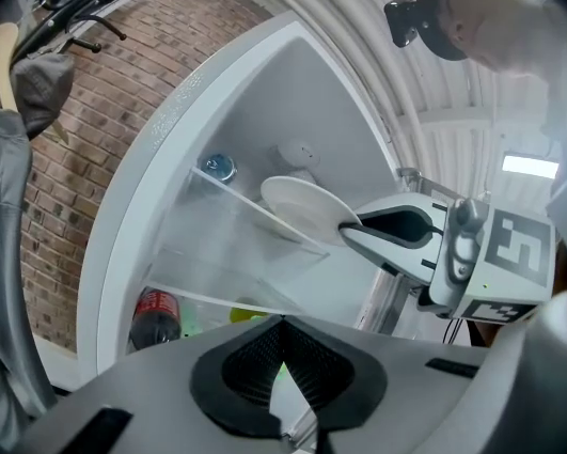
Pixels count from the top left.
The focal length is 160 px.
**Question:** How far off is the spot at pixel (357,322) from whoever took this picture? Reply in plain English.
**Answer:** The distance between the lens and the spot at pixel (357,322) is 32.6cm.

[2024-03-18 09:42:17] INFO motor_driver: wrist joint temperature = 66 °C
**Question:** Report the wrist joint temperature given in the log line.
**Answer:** The wrist joint temperature is 66 °C.

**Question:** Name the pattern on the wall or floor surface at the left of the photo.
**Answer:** brick pattern

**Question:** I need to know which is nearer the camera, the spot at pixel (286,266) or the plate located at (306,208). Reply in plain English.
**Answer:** Between the spot at pixel (286,266) and the plate located at (306,208), the one more in the foreground is the plate located at (306,208).

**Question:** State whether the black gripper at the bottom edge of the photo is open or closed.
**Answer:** The gripper is open.

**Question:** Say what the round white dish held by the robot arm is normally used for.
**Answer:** serving food

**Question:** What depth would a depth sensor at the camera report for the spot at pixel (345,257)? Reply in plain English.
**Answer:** Relative to the camera, the spot at pixel (345,257) sits at a depth of 42.4cm.

